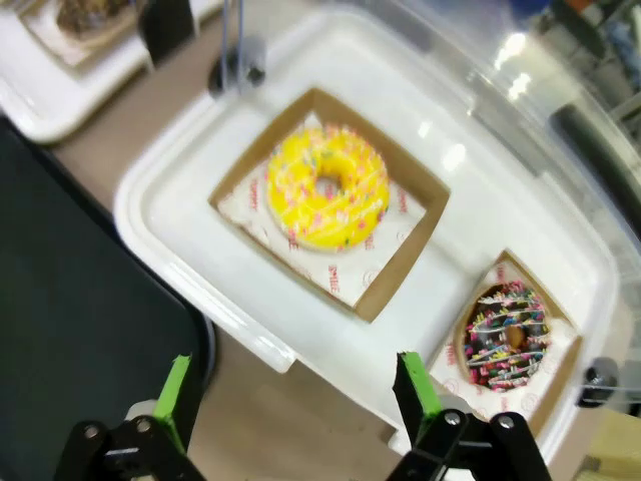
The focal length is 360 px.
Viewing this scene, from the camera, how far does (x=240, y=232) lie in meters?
0.250

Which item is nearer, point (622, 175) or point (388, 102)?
point (622, 175)

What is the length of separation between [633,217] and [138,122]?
342 mm

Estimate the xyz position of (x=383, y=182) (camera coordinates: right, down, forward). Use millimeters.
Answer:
(46, -48, 263)

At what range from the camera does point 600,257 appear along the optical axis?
0.339 metres

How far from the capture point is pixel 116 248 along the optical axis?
0.249 meters

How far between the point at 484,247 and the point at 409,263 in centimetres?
9.6

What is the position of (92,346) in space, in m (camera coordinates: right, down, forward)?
(-0.175, 0.075, 0.233)

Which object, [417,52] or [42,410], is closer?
[42,410]

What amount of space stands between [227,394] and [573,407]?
33.2 centimetres

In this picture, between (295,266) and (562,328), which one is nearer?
(295,266)

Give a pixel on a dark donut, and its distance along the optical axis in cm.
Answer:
(506, 336), 25.8 cm

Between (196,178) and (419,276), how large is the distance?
197mm

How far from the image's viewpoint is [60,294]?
0.233m

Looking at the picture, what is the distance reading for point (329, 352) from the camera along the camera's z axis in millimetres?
264

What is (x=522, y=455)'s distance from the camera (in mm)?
71

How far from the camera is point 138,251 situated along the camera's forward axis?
0.232m

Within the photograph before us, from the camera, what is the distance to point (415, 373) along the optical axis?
115 millimetres

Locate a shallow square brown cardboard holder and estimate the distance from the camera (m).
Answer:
[396,272], 0.272 m
